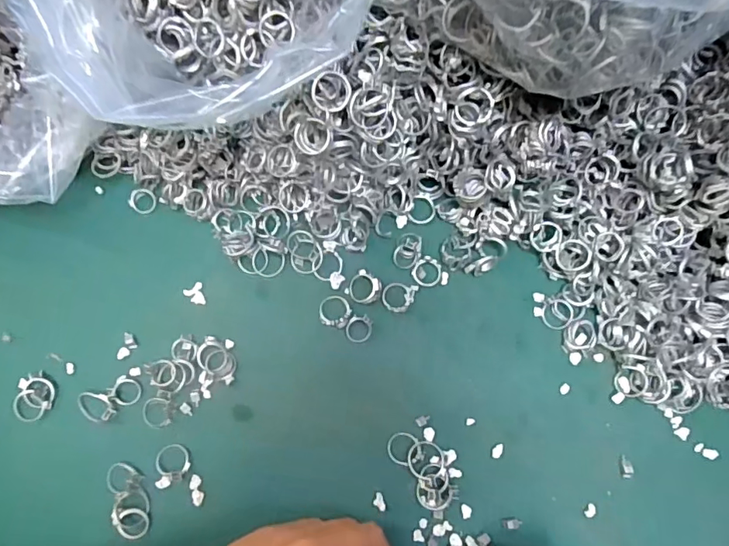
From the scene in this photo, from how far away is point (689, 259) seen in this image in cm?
35.1

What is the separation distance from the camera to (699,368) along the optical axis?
342 millimetres

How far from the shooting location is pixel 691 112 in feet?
1.102

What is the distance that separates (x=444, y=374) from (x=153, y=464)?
0.647ft

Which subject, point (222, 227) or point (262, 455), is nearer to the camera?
point (262, 455)

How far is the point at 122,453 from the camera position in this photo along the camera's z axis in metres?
0.308

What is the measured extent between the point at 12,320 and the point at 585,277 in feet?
1.272

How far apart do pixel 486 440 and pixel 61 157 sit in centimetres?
32.5

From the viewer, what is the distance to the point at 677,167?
0.333 metres

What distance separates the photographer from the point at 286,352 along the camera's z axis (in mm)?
339

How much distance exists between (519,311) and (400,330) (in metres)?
0.084

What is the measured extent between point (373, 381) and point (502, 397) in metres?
0.087

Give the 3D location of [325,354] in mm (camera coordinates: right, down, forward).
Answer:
(-27, 55, 341)

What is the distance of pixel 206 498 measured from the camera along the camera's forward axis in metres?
0.307

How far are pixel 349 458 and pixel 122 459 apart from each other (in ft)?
0.470

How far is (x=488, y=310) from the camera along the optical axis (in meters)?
0.361

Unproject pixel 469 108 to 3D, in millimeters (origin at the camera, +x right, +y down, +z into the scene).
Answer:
(62, -96, 318)

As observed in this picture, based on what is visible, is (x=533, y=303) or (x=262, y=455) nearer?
(x=262, y=455)

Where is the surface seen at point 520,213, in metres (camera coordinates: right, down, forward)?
(0.102, -0.038, 0.351)

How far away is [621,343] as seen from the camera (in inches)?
13.63

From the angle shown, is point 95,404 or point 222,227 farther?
point 222,227
